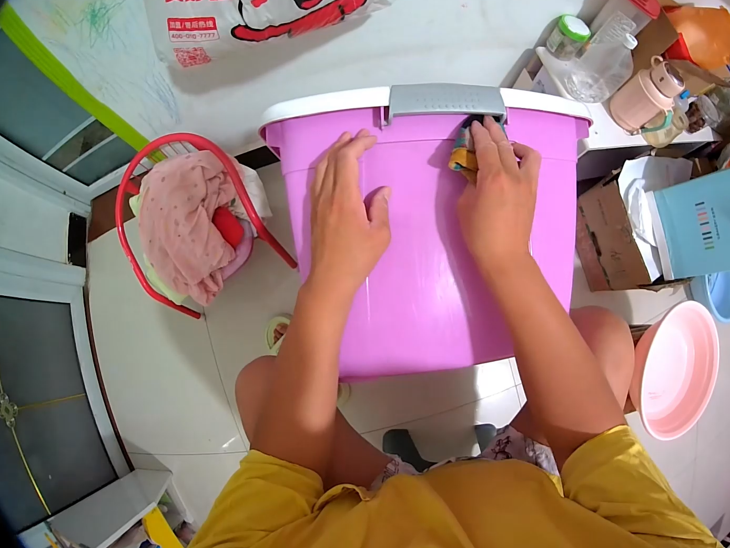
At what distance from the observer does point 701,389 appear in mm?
437

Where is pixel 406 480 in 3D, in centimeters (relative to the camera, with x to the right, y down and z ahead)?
(3.6, 23.7, 31.5)

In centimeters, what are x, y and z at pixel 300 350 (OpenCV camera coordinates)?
(-6.1, 6.9, 28.6)

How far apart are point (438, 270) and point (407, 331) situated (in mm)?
73

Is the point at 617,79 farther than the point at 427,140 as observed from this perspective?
Yes

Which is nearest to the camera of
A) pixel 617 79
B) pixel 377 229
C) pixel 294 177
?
pixel 377 229

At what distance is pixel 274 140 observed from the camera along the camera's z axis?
32.3cm

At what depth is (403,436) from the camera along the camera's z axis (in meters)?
0.792

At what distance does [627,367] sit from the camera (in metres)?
0.313

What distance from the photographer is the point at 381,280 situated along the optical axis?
1.104 ft

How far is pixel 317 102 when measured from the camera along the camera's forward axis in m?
0.292

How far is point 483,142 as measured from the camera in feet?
0.875

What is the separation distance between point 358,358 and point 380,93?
0.282 metres

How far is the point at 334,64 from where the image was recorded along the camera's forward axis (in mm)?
561

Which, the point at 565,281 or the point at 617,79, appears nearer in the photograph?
the point at 565,281

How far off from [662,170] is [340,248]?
1.046 meters

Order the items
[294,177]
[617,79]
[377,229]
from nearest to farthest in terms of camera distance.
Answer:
[377,229], [294,177], [617,79]

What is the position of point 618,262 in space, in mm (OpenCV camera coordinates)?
(645, -24, 644)

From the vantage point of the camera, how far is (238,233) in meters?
0.670

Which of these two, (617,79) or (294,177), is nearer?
(294,177)

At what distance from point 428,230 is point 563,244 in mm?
176

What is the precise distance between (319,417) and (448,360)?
15.5 cm

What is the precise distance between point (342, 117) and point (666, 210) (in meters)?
0.807
